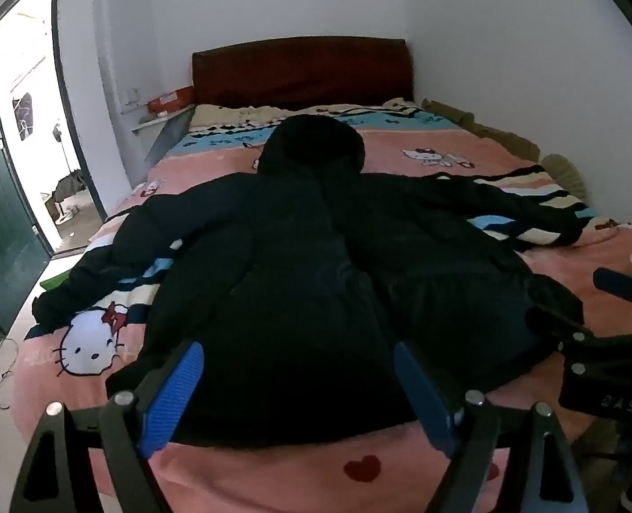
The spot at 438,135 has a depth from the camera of 1103 mm.
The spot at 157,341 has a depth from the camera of 256 mm.
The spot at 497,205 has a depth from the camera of 485 mm.
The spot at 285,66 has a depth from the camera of 1445 mm.
